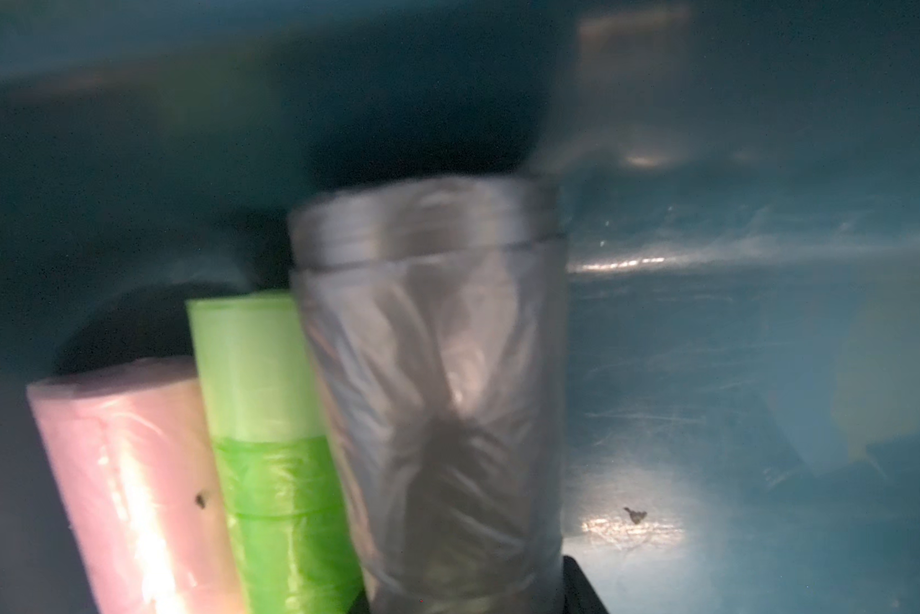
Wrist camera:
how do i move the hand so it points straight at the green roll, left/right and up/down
0.038 m to the left, 0.013 m up
